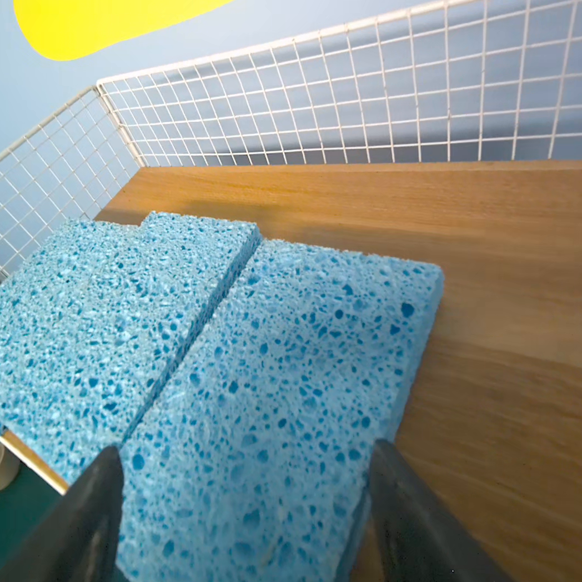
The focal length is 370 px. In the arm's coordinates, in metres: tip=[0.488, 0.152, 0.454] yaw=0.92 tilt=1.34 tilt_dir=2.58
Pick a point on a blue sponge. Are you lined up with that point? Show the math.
Blue sponge: pixel (56, 367)
Spot straight below the gripper: (257, 492)
Offset right in the picture: about -0.086 m
Offset up in the picture: about 0.053 m
Picture right, in the arm's axes = (cos(yaw), sin(yaw)) = (cos(0.92), sin(0.92)) = (0.606, 0.796)
Picture up, in the arm's axes = (-sin(yaw), cos(yaw)) = (-0.796, 0.606)
Move = offset right * picture right + offset up * picture up = -0.086 * (0.606, 0.796) + 0.053 * (-0.796, 0.606) = (-0.094, -0.036) m
Target = tip + move = (0.488, 0.152) + (-0.094, -0.036) = (0.394, 0.116) m
Length of the move = sqrt((-0.094)^2 + (-0.036)^2) = 0.101 m
Lined up (within 0.02 m)? 0.101 >= 0.02, so no
